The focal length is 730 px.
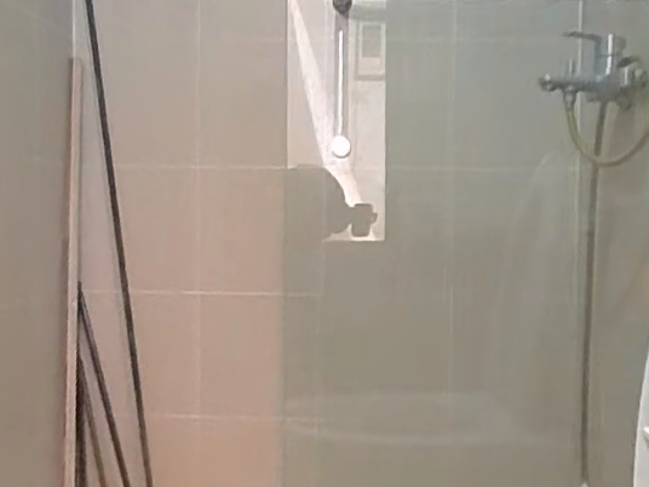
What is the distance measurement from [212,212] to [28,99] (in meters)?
0.482

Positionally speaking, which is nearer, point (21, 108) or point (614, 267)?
point (614, 267)

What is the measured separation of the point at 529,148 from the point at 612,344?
1.465 feet

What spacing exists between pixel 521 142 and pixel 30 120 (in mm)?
1068

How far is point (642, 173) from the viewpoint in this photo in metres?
1.230

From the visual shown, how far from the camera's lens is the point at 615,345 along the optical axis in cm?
138.7

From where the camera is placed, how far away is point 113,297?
1.759 meters

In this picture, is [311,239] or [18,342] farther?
[311,239]

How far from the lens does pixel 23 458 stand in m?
1.653

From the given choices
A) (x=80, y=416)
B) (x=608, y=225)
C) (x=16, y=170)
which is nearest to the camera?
(x=608, y=225)

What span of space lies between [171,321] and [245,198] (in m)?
0.355

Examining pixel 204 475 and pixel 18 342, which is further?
pixel 204 475

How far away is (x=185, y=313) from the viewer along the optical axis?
1809mm

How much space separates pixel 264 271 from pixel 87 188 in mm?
457

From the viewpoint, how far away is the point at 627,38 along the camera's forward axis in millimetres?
1203

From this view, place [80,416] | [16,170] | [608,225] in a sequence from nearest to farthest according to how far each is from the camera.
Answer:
1. [608,225]
2. [16,170]
3. [80,416]

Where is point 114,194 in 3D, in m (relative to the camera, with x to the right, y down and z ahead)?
(-0.495, -0.116, 1.731)

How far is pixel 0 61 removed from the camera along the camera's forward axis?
160.9 cm

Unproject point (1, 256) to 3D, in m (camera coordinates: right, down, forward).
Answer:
(-0.714, 0.028, 1.630)

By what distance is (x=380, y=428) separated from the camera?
5.878ft

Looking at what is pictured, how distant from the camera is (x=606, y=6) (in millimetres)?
1156

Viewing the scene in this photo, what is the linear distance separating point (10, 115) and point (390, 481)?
1.211 metres

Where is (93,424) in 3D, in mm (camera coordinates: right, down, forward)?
(-558, 438, 1777)
